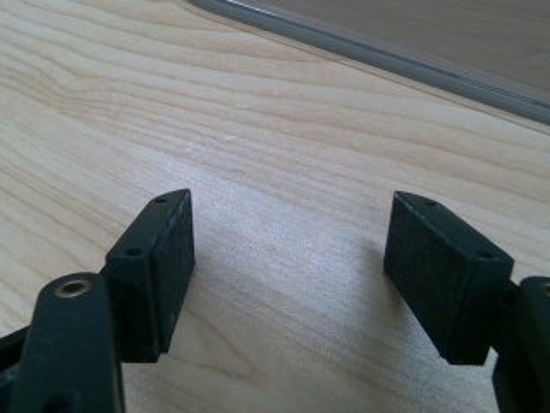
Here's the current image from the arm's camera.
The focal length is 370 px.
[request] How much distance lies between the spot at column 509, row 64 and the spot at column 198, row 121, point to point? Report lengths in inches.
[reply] 5 inches
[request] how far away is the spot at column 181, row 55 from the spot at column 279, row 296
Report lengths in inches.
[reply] My estimate is 4 inches.
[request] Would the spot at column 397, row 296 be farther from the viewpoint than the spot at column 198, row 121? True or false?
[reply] false
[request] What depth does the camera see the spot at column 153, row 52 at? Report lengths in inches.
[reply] About 6 inches from the camera.
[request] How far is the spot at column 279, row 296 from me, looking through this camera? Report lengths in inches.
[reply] 4 inches, roughly.
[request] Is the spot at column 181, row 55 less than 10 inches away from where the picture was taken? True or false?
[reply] true
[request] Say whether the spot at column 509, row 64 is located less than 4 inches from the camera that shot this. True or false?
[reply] false
